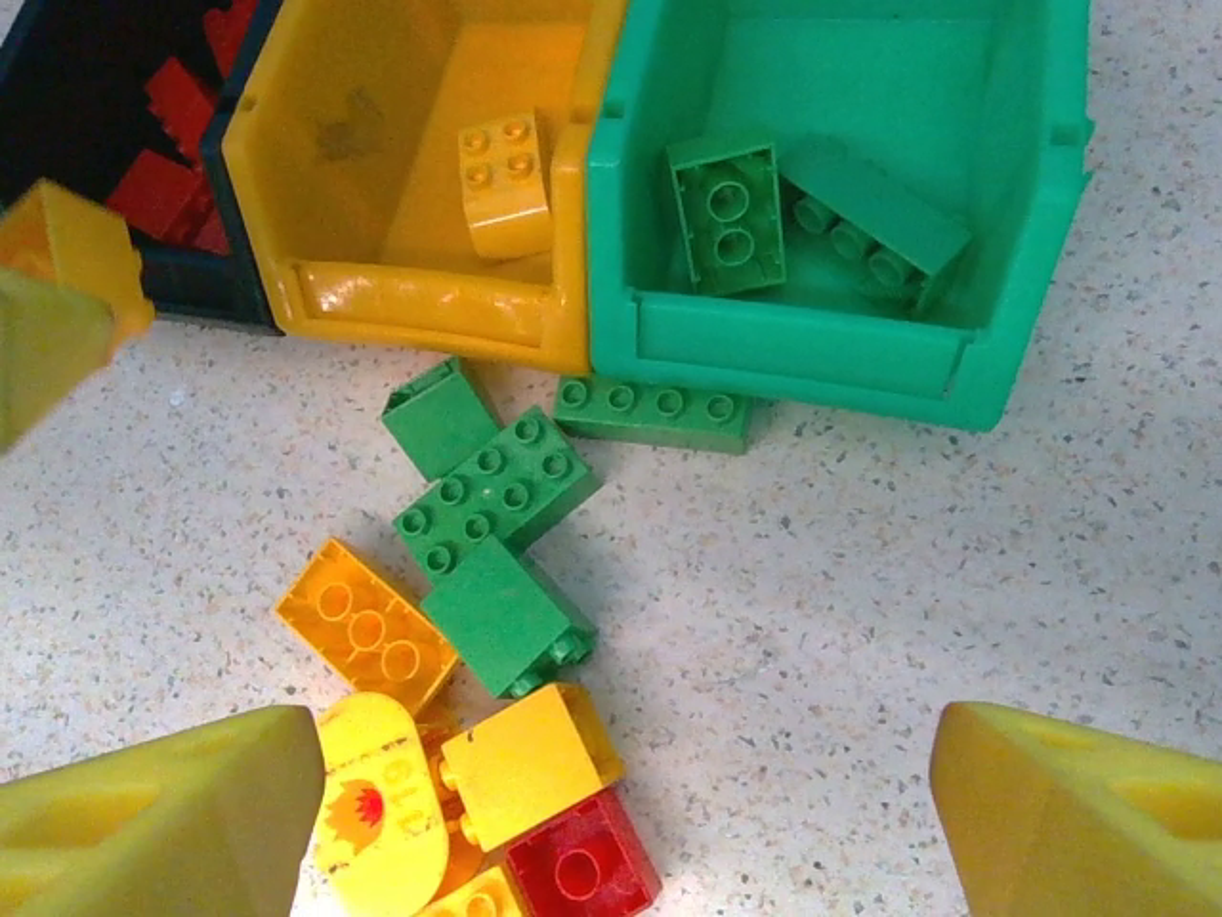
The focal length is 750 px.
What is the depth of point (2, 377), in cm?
13.5
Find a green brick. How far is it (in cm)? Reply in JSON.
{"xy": [596, 409], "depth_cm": 24.6}
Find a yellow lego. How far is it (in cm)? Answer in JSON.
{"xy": [541, 755], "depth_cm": 20.7}
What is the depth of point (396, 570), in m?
0.267
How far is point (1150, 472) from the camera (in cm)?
22.2
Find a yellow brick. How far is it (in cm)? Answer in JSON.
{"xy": [503, 163], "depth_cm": 28.0}
